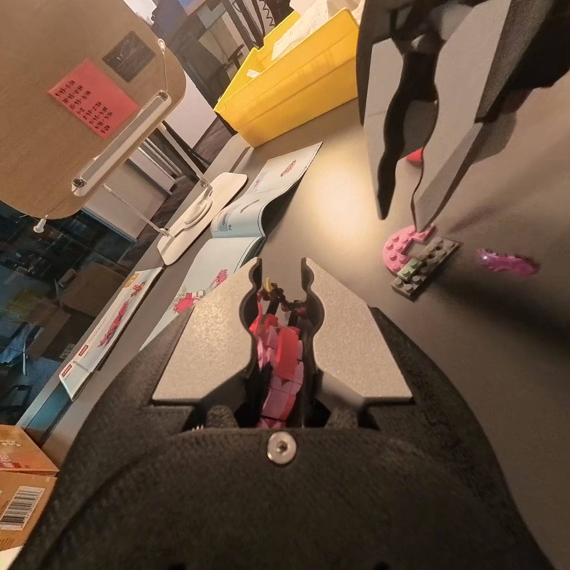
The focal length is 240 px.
Query: Need the farther of the spot at (421, 525) and the spot at (365, 122) from the camera.
Result: spot at (365, 122)
Query: distance from camera to the spot at (232, 224) in centimetres?
Result: 34.1
Query: between the spot at (237, 142) and the spot at (537, 195) which is further from camera
Result: spot at (237, 142)
Query: Does the spot at (23, 401) appear closer to the camera than the spot at (289, 35) in this picture? (Y/N)
Result: N
Query: Between the spot at (23, 401) and the spot at (289, 35), what's the distance in centimetres?
Result: 410.1
